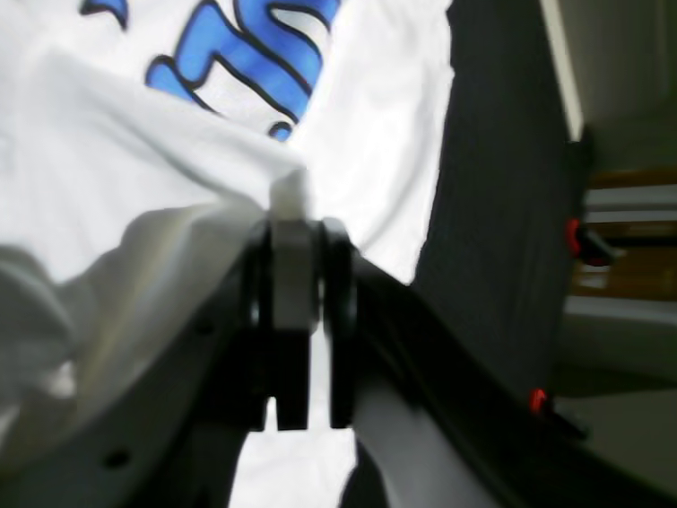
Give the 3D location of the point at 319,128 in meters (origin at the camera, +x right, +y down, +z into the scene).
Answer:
(-0.010, -0.064, 0.252)

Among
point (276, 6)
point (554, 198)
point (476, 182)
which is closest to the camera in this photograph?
point (276, 6)

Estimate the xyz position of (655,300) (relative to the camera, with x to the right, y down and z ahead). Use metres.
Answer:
(1.079, 0.159, 1.739)

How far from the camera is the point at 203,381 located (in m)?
0.069

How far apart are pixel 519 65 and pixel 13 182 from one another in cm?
52.3

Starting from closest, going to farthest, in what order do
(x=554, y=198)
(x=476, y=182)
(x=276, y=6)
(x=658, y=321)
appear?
(x=276, y=6)
(x=476, y=182)
(x=554, y=198)
(x=658, y=321)

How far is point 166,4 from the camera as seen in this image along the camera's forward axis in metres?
0.181

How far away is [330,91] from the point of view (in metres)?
0.258

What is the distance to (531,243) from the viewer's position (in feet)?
1.885

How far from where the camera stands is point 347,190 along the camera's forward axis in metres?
0.273

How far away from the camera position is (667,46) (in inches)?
26.04

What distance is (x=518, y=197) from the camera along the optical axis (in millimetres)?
538

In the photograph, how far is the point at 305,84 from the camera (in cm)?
22.5

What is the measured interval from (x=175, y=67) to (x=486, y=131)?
1.087ft

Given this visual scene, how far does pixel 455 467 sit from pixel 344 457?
0.231 meters

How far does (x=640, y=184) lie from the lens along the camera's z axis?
2.050 meters

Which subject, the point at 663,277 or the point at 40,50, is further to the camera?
the point at 663,277

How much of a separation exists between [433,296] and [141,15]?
0.904 feet

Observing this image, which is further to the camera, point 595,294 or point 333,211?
point 595,294

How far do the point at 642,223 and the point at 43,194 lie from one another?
2238 mm

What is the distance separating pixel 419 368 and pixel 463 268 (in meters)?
0.360

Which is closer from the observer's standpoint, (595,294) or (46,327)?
(46,327)

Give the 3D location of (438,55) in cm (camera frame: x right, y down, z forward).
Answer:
(7.0, -14.1, 35.6)
